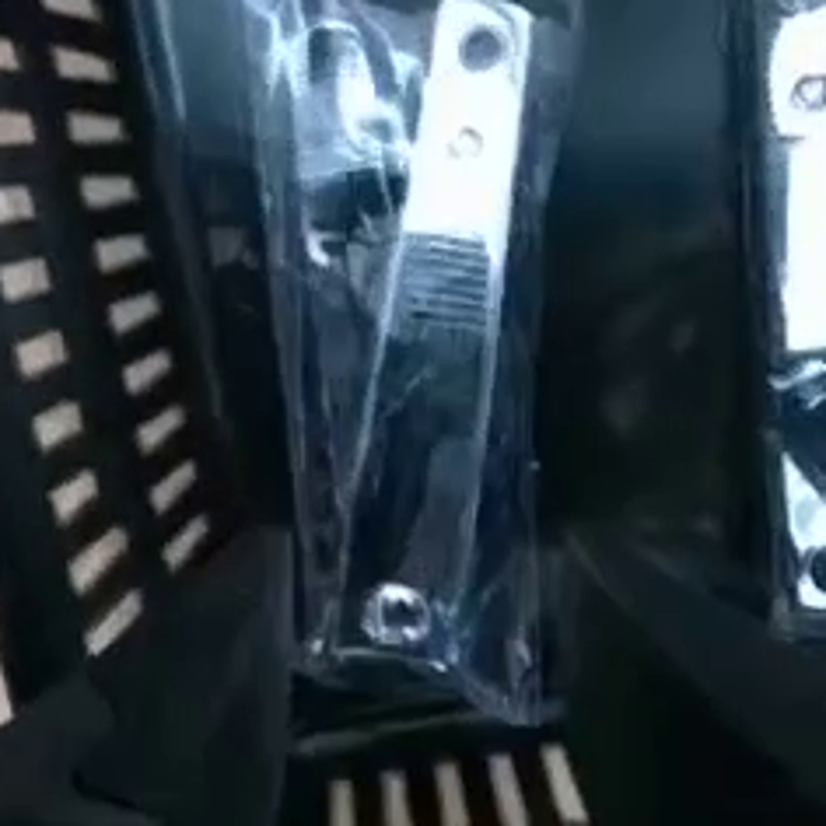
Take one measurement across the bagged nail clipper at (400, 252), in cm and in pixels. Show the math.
Physical size ~ 8.4 cm
Opposite edges: (387, 691), (408, 12)
Size in pixels = sqrt((408 - 387)**2 + (691 - 12)**2) = 679 px
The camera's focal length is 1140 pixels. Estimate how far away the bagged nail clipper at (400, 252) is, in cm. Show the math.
Depth = focal length * physical size / size in pixels = 1140 * 8.4 / 679 = 14.1 cm
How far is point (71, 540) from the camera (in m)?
0.103
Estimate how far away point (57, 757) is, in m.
0.063
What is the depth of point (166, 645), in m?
0.079
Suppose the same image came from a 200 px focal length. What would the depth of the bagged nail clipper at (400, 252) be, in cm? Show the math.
Depth = focal length * physical size / size in pixels = 200 * 8.4 / 679 = 2.5 cm
